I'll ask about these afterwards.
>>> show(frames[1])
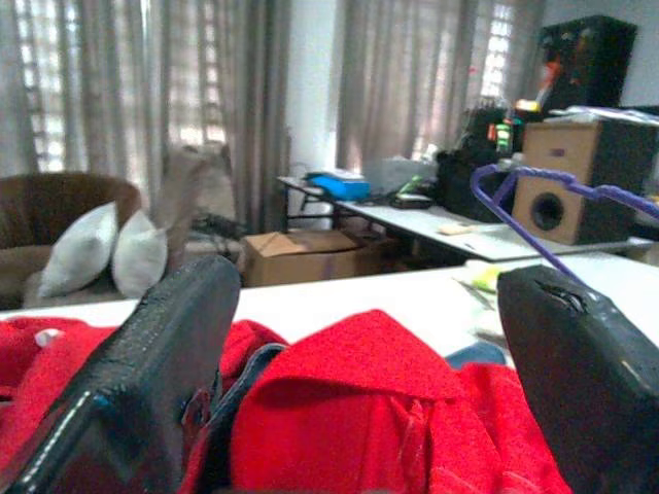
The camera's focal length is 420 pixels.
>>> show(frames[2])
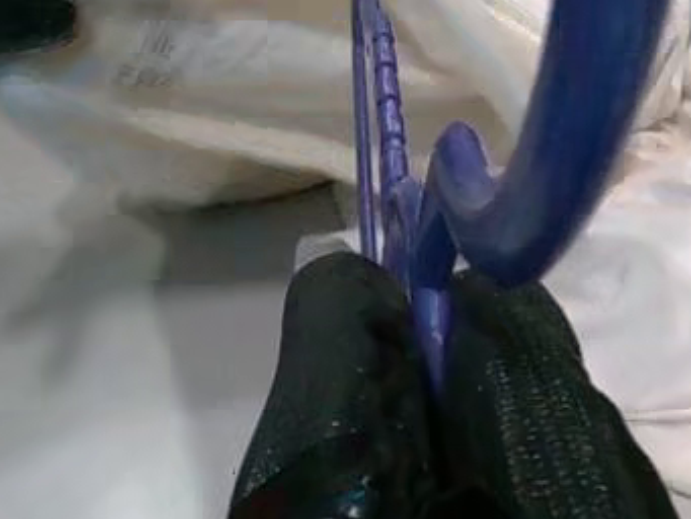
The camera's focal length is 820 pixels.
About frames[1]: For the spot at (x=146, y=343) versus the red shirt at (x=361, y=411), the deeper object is the red shirt at (x=361, y=411).
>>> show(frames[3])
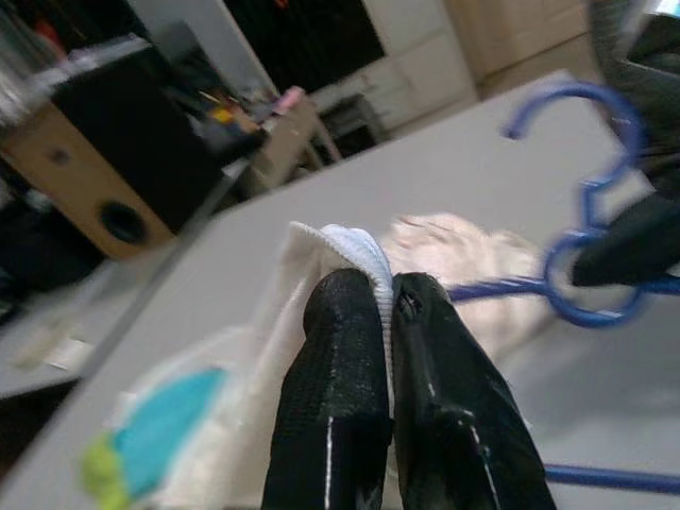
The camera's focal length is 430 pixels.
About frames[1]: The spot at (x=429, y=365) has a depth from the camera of twenty-four centimetres.
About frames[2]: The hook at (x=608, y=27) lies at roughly five centimetres from the camera.
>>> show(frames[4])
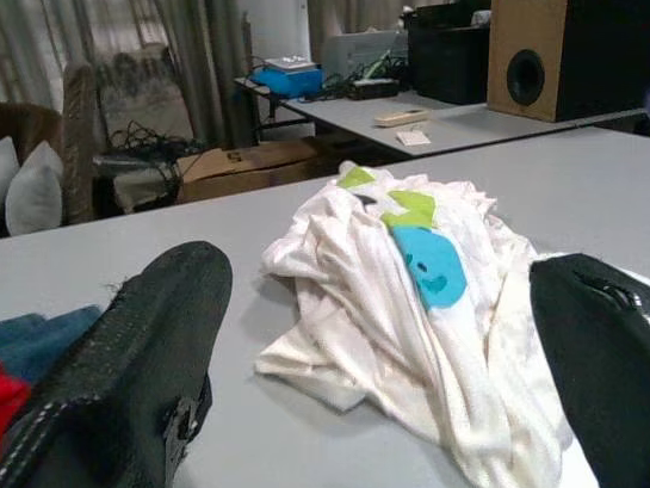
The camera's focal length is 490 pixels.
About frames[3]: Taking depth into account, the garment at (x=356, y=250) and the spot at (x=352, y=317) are three centimetres apart.
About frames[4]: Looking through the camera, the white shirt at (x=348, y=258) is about thirty-seven centimetres away.
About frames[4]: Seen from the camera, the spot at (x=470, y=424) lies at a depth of twenty-eight centimetres.
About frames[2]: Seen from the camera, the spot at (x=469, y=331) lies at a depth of seven centimetres.
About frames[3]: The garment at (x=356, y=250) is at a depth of nine centimetres.
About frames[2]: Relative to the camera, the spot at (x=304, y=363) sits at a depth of seven centimetres.
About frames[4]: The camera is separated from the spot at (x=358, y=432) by thirty centimetres.
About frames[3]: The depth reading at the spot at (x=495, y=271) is thirty-six centimetres.
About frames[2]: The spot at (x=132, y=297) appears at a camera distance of thirty-seven centimetres.
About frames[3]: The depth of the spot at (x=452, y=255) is forty centimetres.
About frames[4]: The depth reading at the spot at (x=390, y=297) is thirty-four centimetres.
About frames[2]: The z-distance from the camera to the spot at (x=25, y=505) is twenty-eight centimetres.
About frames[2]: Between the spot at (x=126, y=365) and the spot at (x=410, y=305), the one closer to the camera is the spot at (x=410, y=305).
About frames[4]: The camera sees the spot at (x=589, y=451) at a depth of eight centimetres.
